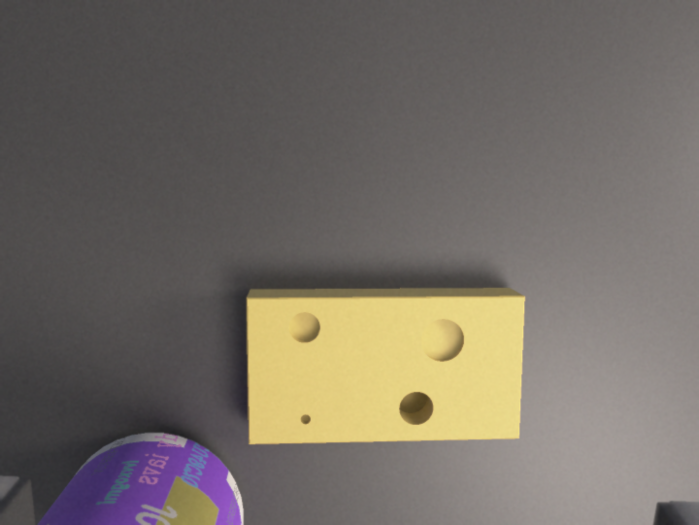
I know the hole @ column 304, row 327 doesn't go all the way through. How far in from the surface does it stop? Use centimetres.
0.4 cm
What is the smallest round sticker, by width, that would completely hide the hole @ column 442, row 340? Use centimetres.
1.7 cm
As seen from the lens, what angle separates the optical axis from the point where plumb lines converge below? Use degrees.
8°
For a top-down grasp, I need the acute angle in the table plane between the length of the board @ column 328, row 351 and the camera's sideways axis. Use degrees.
0°
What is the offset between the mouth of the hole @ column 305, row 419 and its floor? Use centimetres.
0.3 cm
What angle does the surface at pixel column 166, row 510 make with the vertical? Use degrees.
0°
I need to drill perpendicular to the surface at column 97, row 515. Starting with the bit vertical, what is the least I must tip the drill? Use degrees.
90°
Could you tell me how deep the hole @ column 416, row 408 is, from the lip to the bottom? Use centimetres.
1.4 cm
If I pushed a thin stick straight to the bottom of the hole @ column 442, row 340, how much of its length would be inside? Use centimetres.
0.3 cm
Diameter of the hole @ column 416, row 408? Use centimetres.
1.4 cm
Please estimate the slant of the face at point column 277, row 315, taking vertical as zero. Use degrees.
90°
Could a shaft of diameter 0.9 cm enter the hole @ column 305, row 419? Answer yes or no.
no
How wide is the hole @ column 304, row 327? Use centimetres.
1.2 cm
